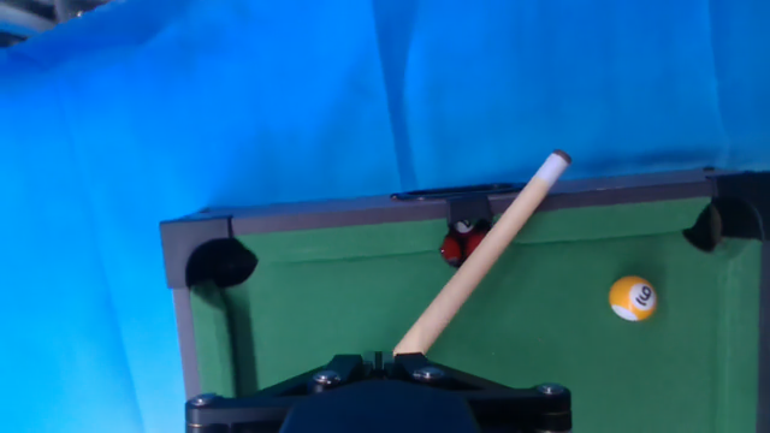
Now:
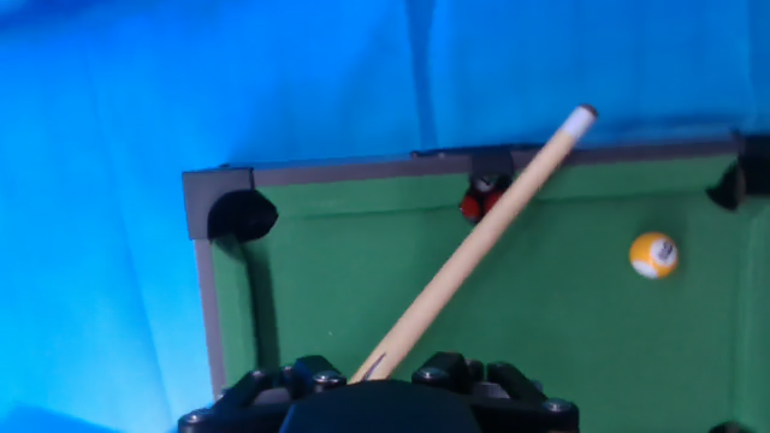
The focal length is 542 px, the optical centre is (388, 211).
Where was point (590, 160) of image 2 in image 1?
[566, 203]
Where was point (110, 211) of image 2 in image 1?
[88, 257]
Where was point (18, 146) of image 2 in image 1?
out of view
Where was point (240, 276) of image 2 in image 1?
[219, 323]
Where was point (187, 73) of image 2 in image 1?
[167, 120]
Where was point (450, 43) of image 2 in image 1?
[428, 88]
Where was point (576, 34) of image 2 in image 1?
[551, 78]
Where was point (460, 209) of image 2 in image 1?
[441, 252]
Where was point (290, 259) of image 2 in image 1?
[270, 306]
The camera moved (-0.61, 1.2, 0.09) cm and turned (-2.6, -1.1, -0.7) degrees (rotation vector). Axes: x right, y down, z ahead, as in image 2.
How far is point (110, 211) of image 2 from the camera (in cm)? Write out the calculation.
Same point in image 1: (88, 257)
Lens distortion: small
Without the rotation = (88, 257) rotated by (2.6, 1.1, 0.7) degrees = (102, 228)
Disparity in y = 228 - 211 = 17 px
Pixels from centre = 228 - 211 = 17 px
Depth = (focal length · move down - pixels from centre · move ahead) / disparity = (542 · 1.2 - 17 · 0.09) / 17 = (650.4 - 1.53) / 17 = 648.87 / 17 = 38.2 cm
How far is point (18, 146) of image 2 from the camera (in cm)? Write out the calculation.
Same point in image 1: out of view, so can't triangulate
Estimated depth ≈ 37.1 cm
